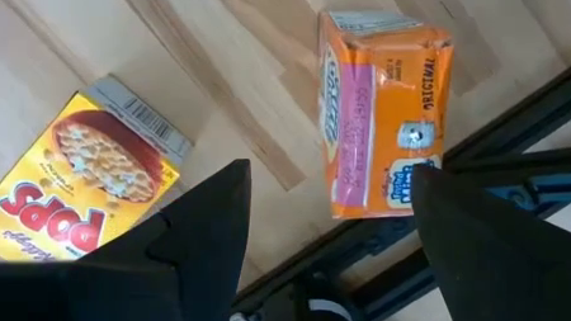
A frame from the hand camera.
**Question:** Toward which side of the picture must the yellow cereal box at (76, 185) be pushed to come into line with the gripper?
**Answer:** Right.

**Question:** Should the gripper translate right or left in the image frame to decrease separation from the orange-and-pink box at (378, 116)?
**Answer:** Right.

**Question:** The yellow cereal box at (76, 185) stays put; to reach it, must the orange-and-pink box at (378, 116) move farther from the camera or closer to it?
**Answer:** Farther.

**Question:** To get the yellow cereal box at (76, 185) to the orange-and-pink box at (378, 116), which way does it have to go in the frame: down or up?
**Answer:** Up.

